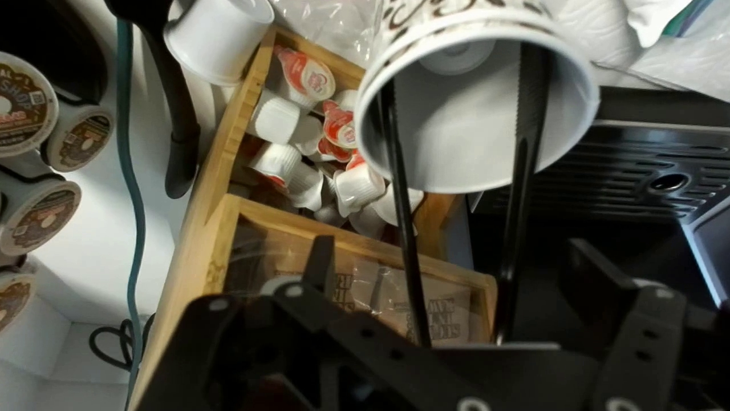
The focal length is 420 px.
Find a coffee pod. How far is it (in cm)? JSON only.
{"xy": [29, 103], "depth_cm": 20.9}
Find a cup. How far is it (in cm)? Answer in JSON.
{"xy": [462, 35], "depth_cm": 12.7}
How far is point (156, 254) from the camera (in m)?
0.54
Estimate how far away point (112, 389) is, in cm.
80.8
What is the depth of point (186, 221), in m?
0.32
